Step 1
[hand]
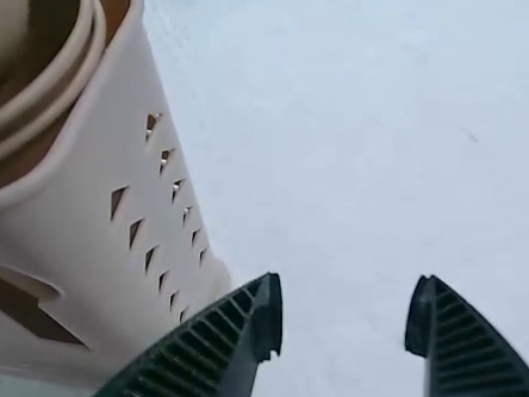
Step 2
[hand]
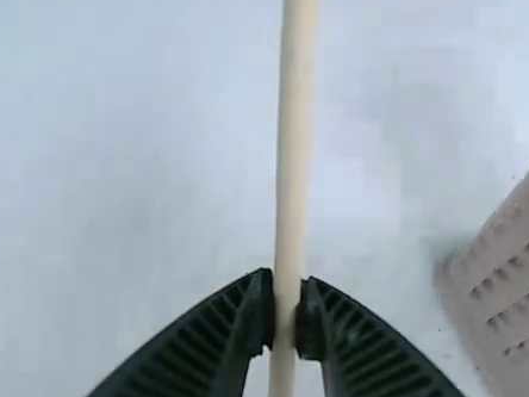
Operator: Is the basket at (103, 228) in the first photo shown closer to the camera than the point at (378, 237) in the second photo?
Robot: Yes
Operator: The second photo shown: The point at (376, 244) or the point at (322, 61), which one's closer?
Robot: point at (376, 244)
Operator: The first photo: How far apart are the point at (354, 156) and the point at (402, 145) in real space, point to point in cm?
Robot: 2.8
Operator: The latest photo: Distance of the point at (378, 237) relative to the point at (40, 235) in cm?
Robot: 18.8
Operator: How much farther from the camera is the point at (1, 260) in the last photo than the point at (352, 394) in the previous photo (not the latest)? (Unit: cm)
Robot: 7.2
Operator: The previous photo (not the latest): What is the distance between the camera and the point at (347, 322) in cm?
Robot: 24.6
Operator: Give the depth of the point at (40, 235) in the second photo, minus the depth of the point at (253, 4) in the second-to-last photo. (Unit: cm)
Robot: -6.9
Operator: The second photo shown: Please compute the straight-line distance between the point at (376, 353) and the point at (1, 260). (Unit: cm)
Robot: 25.9
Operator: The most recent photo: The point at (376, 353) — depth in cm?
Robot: 10.0
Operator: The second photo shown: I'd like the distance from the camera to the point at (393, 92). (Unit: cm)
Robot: 35.0
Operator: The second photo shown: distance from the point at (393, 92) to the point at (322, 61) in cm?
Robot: 5.2
